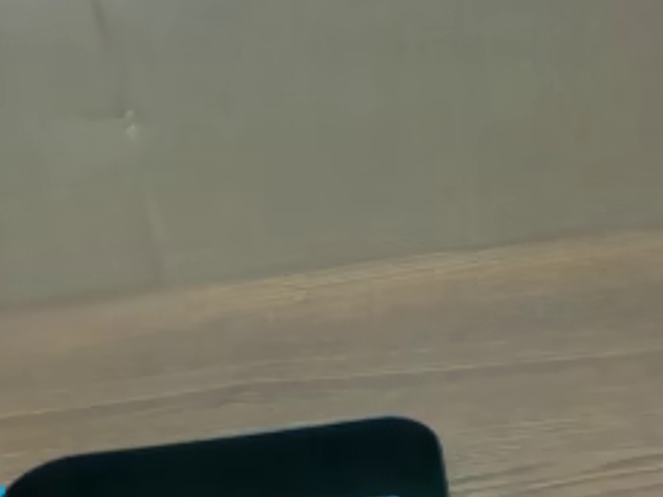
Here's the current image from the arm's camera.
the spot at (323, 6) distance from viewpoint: 580 mm
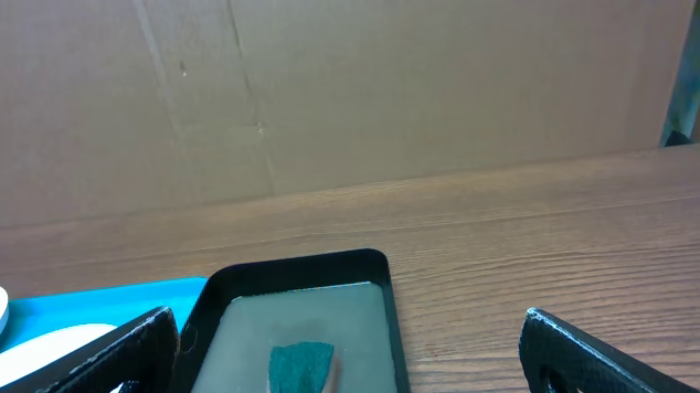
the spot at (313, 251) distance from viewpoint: 468 mm
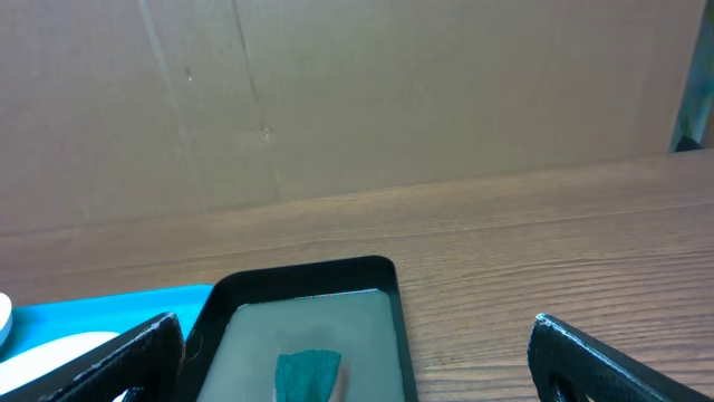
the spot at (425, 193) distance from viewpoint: 592 mm
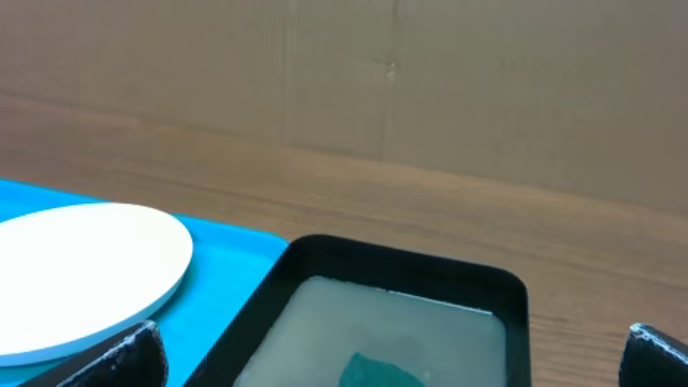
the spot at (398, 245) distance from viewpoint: 468 mm
